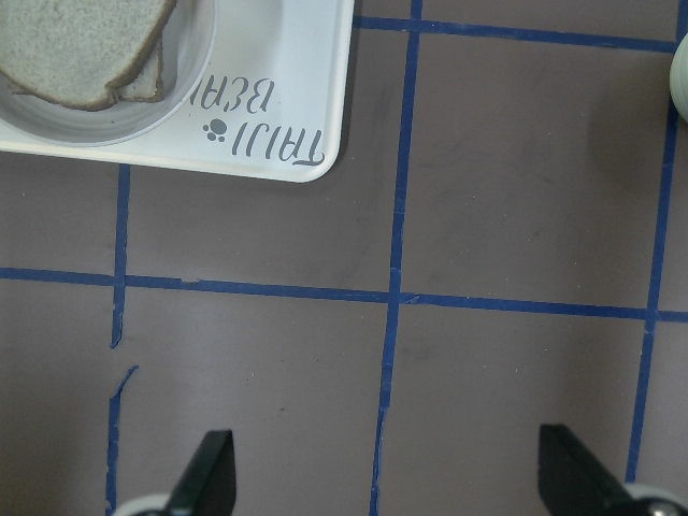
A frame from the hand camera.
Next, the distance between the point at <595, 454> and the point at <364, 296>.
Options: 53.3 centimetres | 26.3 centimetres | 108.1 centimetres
26.3 centimetres
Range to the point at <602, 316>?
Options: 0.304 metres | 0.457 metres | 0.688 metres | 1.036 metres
0.457 metres
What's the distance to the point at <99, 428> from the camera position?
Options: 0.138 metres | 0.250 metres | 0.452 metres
0.452 metres
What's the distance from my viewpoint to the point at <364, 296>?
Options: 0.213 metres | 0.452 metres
0.452 metres
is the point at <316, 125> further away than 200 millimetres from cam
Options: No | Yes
Yes
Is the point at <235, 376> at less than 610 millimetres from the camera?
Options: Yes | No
Yes
